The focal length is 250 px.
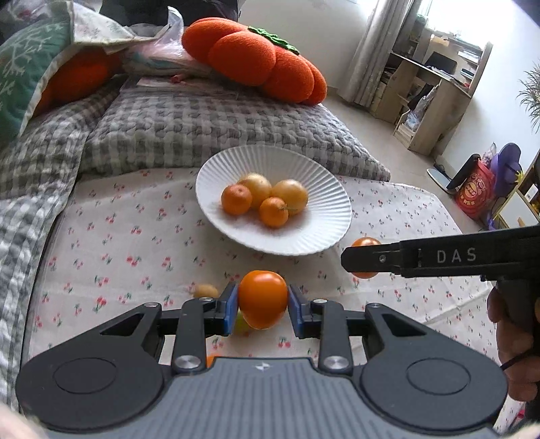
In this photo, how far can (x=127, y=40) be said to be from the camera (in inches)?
14.04

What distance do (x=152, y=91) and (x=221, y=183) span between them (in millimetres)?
276

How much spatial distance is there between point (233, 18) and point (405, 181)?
1.28 meters

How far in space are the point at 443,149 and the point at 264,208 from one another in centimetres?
211.2

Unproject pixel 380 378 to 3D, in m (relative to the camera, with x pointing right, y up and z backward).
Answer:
(0.029, -0.037, -0.050)

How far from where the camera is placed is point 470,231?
3.775 ft

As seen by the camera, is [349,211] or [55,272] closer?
[55,272]

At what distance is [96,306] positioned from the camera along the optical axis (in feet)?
0.70

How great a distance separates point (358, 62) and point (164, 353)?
2.44 metres

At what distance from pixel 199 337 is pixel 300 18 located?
95.88 inches

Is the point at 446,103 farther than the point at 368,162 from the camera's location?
Yes

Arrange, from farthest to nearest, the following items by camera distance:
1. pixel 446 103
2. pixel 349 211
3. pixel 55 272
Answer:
pixel 446 103
pixel 349 211
pixel 55 272

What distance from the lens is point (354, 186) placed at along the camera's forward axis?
445 mm

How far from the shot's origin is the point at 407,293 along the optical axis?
1.032ft

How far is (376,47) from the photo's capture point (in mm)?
1622

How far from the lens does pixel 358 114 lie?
6.463 feet

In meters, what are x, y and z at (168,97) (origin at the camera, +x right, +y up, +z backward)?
(-0.178, 0.255, -0.407)

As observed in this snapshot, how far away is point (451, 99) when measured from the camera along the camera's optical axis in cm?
132.6

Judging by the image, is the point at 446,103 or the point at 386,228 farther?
the point at 446,103

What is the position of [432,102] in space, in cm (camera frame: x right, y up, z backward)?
(126.6, 95.5, -137.6)

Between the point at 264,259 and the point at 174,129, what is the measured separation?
240 millimetres

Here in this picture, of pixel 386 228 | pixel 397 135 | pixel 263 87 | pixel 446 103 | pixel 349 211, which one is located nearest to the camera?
pixel 349 211

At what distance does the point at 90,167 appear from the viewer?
316 mm
